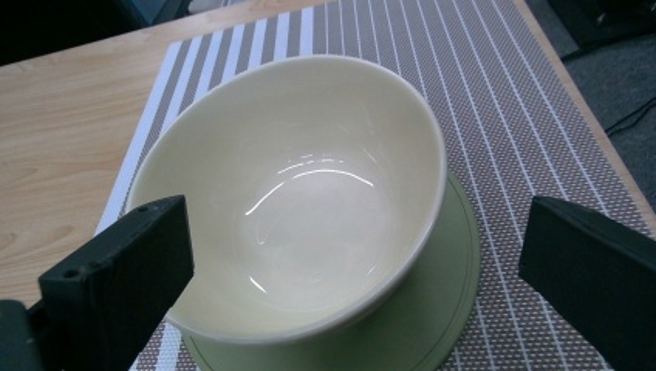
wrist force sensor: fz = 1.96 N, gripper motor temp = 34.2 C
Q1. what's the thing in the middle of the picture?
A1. a cream bowl

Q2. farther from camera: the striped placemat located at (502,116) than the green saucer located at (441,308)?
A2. yes

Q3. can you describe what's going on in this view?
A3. an empty cream bowl sits tilted in the view on a round green mat or plate, with a striped placemat beneath on a wooden table. two dark gripper fingers come in from the left and right edges. a bit of grey floor with some cables shows at the right.

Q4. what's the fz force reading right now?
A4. the fz force reads 1.96 N.

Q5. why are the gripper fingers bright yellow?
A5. they aren't yellow, the gripper fingers are black or very dark.

